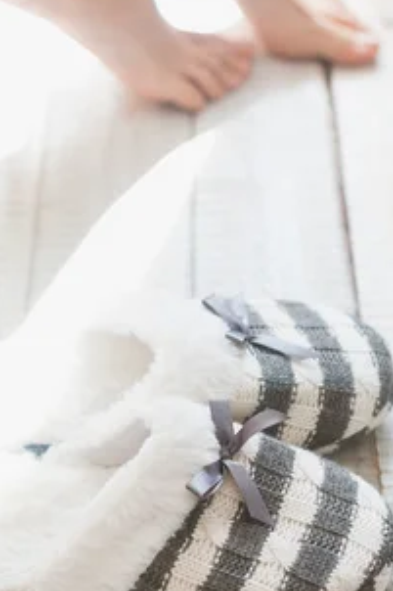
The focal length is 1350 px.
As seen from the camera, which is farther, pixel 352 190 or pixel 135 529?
pixel 352 190

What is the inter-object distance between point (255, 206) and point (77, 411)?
0.34m

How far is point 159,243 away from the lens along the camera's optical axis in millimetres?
1238

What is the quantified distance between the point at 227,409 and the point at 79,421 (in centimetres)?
12

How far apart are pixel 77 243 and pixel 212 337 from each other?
29cm

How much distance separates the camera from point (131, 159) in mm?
1326

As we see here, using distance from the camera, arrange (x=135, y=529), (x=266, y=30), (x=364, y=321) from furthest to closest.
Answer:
(x=266, y=30) > (x=364, y=321) > (x=135, y=529)

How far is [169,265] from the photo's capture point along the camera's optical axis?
1.22m

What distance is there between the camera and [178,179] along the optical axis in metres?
1.30

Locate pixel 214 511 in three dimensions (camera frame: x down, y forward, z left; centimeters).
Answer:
(15, 91, -1)

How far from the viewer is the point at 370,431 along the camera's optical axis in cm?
106

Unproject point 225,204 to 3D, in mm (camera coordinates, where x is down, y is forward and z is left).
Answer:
(-86, 1274, -28)

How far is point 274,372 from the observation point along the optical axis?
1.00 metres

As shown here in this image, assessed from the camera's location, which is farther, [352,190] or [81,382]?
[352,190]

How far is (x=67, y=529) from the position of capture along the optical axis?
0.91 meters

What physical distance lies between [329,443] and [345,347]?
0.25ft

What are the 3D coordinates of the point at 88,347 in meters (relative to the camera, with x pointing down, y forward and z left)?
(0.04, 1.03, 0.08)

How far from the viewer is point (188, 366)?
968 millimetres

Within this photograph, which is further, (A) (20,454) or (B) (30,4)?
(B) (30,4)

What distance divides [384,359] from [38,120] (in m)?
0.50

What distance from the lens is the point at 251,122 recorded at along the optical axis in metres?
1.36

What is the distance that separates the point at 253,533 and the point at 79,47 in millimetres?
706

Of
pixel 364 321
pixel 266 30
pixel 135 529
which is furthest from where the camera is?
pixel 266 30
